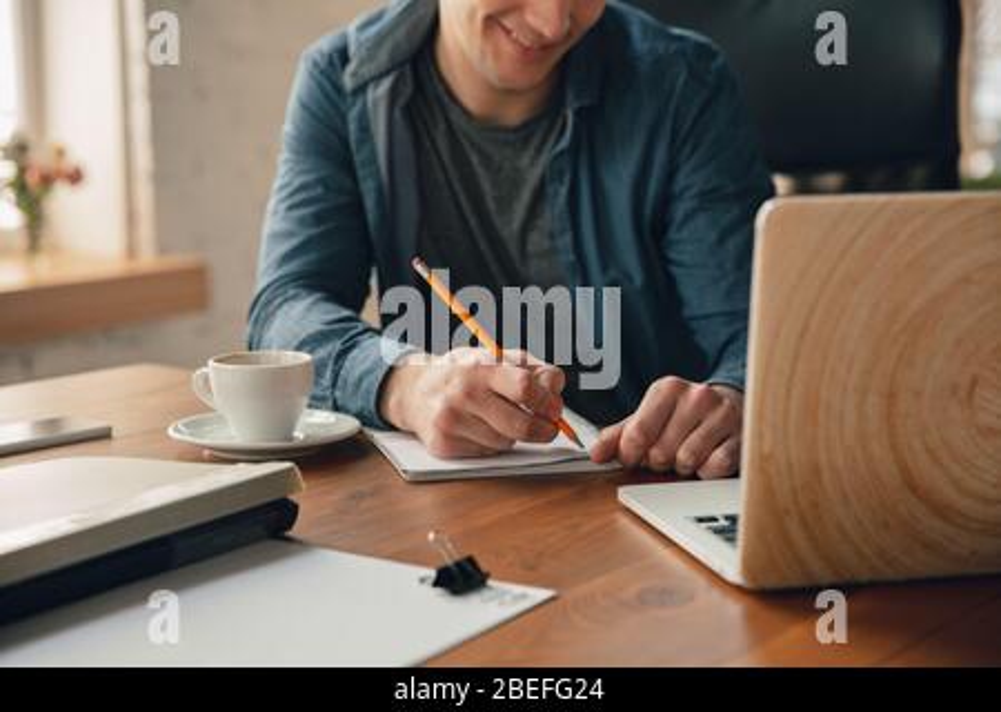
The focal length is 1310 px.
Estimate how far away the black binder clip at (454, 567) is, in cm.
77.8
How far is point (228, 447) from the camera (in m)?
1.125
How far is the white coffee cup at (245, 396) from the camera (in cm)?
109.9
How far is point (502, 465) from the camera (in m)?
1.059
